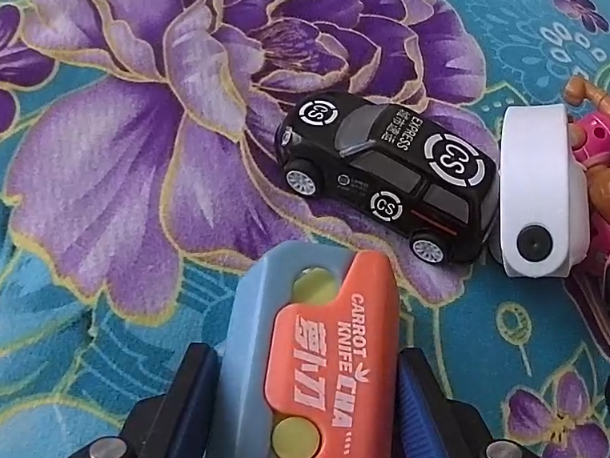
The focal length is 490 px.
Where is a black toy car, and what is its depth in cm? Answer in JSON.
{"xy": [389, 161], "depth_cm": 13.5}
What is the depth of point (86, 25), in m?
0.166
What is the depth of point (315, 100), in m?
0.151
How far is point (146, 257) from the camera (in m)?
0.130
